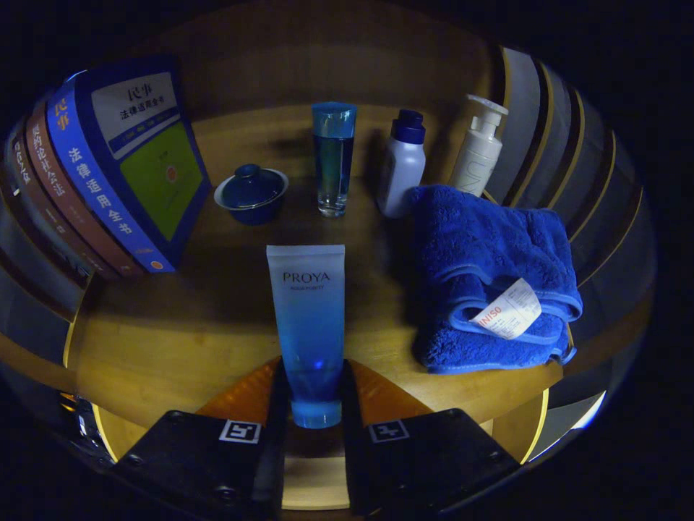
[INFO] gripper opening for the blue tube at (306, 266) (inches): 1.2
